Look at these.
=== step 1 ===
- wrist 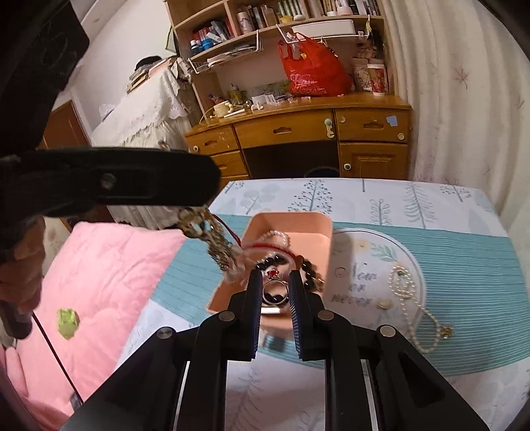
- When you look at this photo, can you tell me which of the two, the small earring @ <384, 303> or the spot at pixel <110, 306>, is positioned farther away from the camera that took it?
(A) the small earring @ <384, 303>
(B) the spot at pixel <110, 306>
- B
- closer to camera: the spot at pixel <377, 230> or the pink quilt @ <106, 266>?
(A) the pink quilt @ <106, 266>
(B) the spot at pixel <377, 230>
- B
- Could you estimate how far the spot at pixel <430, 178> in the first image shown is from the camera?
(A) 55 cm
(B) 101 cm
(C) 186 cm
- A
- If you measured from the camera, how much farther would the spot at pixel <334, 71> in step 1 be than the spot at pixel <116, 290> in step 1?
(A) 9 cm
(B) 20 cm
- B
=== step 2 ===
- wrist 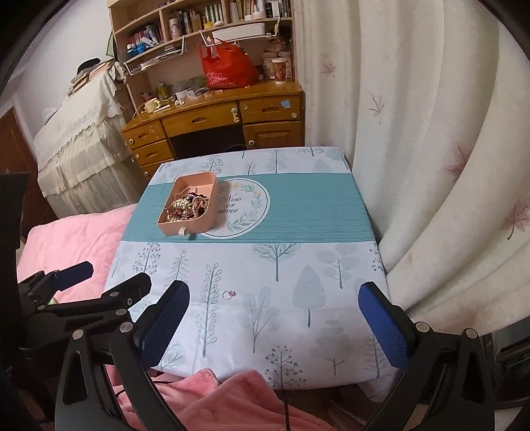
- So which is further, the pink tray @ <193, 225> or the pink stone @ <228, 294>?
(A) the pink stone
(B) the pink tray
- B
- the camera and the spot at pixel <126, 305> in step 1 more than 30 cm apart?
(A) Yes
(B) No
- A
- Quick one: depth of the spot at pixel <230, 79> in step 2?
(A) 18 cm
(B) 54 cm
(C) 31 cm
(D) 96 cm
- D
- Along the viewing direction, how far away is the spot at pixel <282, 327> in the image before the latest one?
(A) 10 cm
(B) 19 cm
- B
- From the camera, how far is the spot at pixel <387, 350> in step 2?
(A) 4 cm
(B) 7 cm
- B
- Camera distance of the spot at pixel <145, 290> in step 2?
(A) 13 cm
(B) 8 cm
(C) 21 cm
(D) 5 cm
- A
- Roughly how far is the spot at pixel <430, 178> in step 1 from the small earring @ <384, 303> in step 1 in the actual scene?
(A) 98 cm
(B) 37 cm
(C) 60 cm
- C
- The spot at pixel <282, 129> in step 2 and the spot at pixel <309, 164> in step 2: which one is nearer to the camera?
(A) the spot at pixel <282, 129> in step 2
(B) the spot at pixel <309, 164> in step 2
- B
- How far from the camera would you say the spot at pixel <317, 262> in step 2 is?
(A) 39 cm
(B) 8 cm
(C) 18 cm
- A
